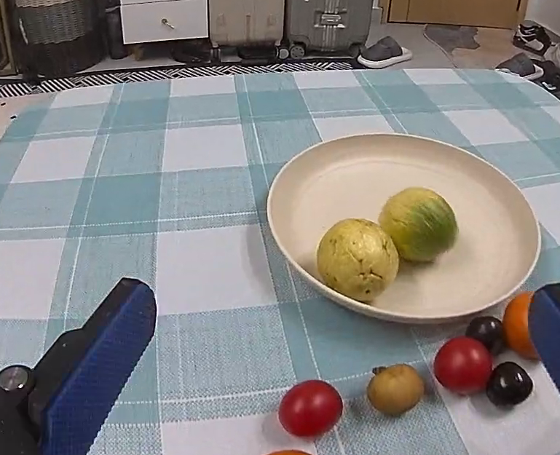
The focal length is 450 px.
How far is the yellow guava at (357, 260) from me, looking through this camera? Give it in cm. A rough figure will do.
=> 27
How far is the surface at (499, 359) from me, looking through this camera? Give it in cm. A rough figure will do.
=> 26
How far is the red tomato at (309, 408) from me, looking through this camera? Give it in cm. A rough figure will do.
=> 22
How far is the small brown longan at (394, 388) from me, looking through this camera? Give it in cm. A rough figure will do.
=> 23
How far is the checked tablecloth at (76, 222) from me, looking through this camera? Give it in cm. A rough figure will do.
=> 37
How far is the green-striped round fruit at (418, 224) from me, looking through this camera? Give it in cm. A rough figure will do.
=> 30
